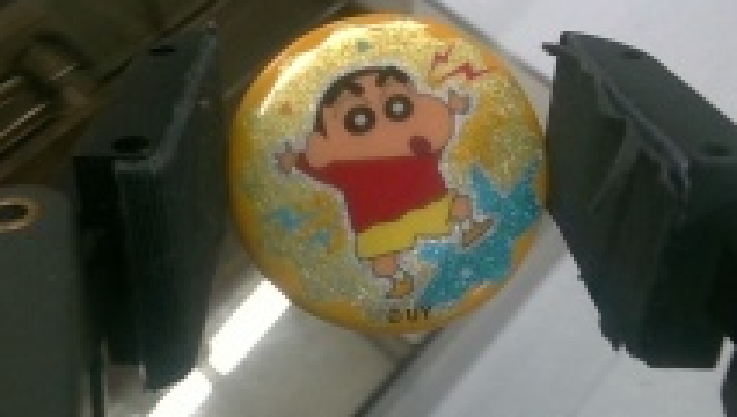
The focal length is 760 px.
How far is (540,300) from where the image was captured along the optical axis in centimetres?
19.2

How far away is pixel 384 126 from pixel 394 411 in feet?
0.334

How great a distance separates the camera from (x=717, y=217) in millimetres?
79

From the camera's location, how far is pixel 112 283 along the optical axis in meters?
0.080

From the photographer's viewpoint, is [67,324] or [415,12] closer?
[67,324]

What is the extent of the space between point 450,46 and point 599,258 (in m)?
0.032

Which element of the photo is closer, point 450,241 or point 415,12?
point 450,241

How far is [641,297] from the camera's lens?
84 mm

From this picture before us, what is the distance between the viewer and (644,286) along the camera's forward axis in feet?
0.276

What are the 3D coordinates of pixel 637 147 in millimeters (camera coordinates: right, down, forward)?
(30, -7, 85)

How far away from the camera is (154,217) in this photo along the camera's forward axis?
0.077 meters

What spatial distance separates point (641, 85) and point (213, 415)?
0.124m

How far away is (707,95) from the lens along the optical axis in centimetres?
22.4

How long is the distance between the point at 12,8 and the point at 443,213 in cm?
7.2

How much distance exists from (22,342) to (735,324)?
6.9 centimetres

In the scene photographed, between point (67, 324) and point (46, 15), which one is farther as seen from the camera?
point (46, 15)

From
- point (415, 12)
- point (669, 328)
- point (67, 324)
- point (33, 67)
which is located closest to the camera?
point (67, 324)

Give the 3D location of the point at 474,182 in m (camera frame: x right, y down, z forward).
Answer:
(0.013, -0.003, 0.097)

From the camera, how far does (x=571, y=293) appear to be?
7.60 inches

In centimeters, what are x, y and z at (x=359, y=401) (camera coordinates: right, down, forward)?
(-0.2, 4.4, 17.7)

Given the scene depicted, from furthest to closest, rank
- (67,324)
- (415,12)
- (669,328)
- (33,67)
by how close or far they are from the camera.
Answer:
1. (415,12)
2. (33,67)
3. (669,328)
4. (67,324)

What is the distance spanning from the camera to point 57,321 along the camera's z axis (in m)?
0.061
